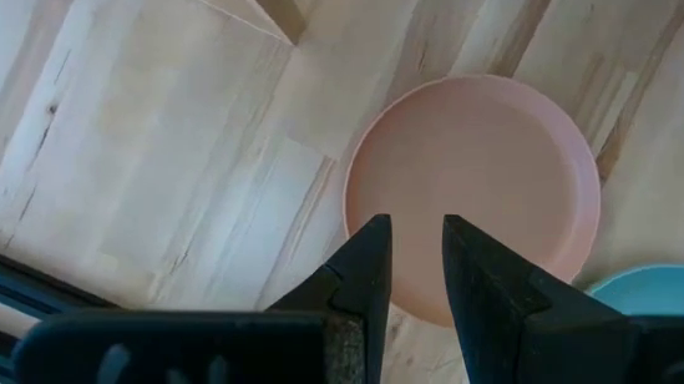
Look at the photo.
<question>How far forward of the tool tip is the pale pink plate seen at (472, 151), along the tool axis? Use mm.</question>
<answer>Depth-wise, along the approach, the pale pink plate seen at (472, 151) lies in front of the fingers by 197 millimetres.</answer>
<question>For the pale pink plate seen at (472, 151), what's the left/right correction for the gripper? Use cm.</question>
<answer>The sideways correction needed to align the end effector with the pale pink plate seen at (472, 151) is 5.6 centimetres to the right.</answer>
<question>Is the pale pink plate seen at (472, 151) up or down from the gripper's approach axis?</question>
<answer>In the gripper's own frame, pointing straight at the pale pink plate seen at (472, 151) requires the gripper to move down.</answer>
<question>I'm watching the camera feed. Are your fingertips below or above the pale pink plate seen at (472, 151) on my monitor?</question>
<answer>The fingertips appear below the pale pink plate seen at (472, 151) in the picture.</answer>
